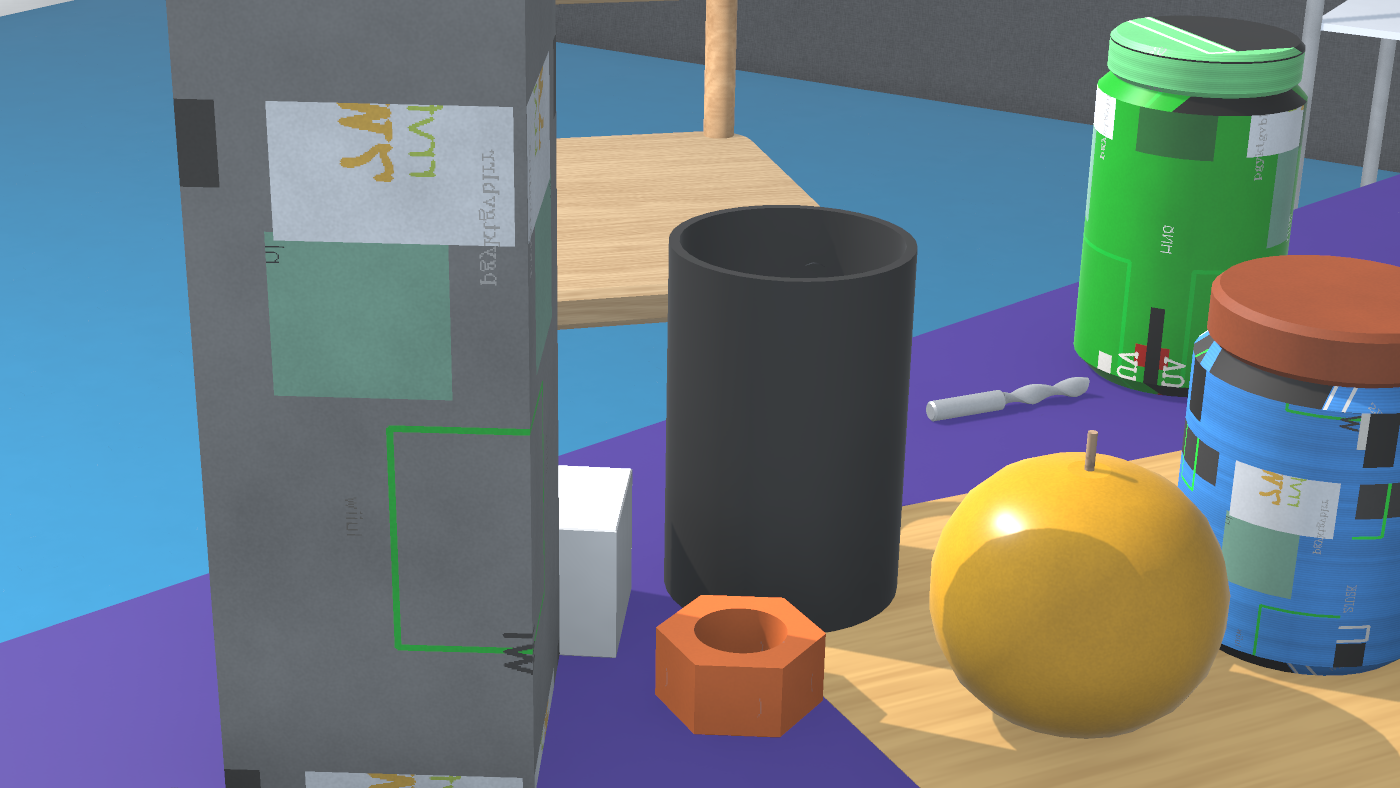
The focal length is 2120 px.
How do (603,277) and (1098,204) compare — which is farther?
(603,277)

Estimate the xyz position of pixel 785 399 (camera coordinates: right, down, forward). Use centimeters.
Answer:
(2.3, 0.1, 56.6)

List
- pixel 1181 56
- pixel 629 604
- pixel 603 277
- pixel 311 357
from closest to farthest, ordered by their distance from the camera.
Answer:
pixel 311 357, pixel 629 604, pixel 1181 56, pixel 603 277

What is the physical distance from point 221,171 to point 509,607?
0.120m

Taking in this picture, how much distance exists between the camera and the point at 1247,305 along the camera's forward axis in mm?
557

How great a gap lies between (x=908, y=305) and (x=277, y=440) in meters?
0.185

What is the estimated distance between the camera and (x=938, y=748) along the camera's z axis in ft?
1.767

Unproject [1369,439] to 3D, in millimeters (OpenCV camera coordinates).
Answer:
(172, 12, 544)

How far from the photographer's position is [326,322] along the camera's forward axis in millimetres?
468

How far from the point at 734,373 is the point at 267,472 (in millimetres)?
139

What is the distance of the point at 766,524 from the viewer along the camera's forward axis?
58.0cm

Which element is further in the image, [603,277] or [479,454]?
[603,277]

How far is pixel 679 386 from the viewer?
1.918ft

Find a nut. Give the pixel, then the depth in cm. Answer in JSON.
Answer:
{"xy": [739, 680], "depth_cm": 53.6}

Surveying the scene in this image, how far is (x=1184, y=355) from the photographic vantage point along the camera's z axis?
75.3cm

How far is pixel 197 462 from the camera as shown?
7.722ft

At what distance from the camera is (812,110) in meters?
3.856

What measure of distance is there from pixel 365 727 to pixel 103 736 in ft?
0.256
